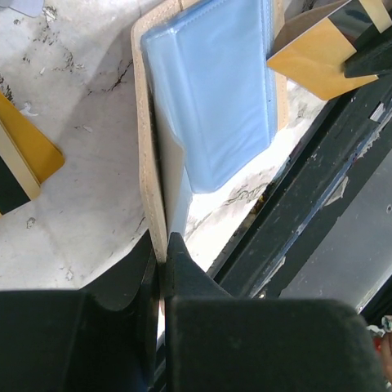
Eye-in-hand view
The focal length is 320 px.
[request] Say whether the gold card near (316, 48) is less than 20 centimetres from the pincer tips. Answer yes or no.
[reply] Yes
